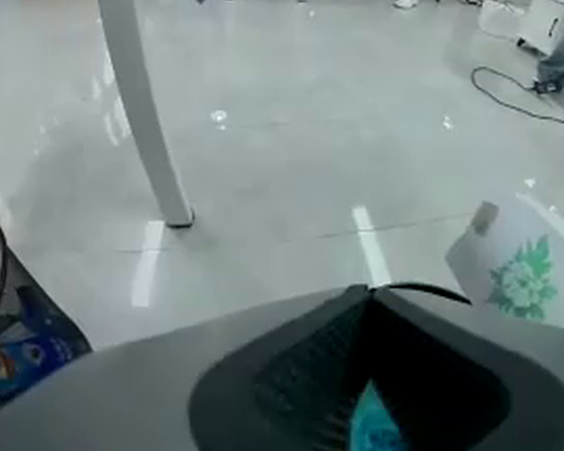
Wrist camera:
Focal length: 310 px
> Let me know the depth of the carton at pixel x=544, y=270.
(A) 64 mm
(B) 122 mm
B
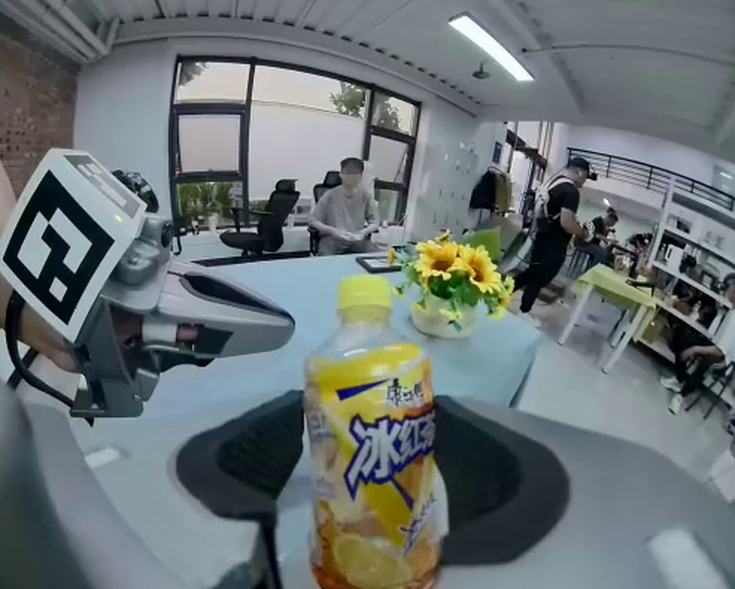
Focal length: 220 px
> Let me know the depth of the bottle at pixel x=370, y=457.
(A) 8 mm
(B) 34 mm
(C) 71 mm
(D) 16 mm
C
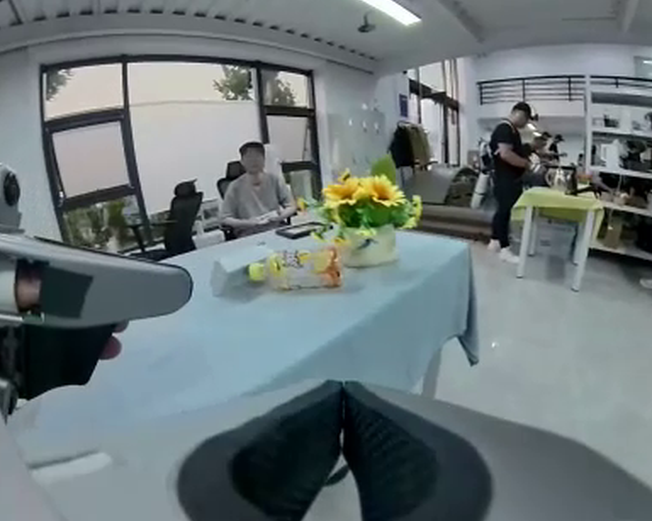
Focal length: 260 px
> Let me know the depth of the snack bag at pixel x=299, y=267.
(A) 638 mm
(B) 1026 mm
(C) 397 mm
C
